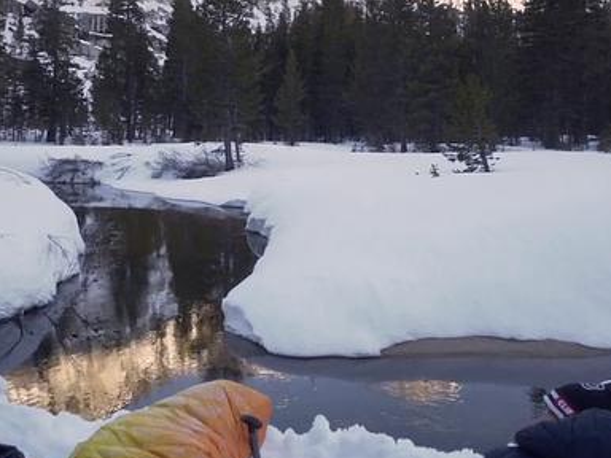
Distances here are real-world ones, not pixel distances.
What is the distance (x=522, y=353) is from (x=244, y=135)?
39.8 meters

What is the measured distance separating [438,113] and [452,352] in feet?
111

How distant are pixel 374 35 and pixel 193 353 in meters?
40.5

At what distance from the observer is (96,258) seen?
18.8 meters

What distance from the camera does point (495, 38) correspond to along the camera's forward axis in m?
47.4

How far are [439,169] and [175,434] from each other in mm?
24030

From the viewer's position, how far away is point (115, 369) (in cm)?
1026

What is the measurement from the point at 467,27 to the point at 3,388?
177 feet

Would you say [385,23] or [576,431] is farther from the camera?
[385,23]

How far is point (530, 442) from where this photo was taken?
2751 millimetres

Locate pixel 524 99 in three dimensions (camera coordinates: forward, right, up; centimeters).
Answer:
(4294, 1413, 880)

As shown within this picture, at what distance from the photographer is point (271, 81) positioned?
54.4 m

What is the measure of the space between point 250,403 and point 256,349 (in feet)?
17.1

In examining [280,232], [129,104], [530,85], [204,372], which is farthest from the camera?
[129,104]

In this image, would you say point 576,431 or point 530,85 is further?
point 530,85

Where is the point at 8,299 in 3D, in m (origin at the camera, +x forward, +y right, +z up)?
(12.34, -5.99, -1.37)

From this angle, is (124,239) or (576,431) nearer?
(576,431)

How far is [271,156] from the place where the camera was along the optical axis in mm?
39412

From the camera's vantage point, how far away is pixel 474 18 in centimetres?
5124

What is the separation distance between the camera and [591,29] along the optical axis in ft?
135

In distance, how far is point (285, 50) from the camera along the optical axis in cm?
5473

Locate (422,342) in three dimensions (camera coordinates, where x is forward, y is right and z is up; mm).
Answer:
(11456, 1928, -1893)

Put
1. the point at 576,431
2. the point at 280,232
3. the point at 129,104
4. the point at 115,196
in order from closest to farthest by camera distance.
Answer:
the point at 576,431, the point at 280,232, the point at 115,196, the point at 129,104
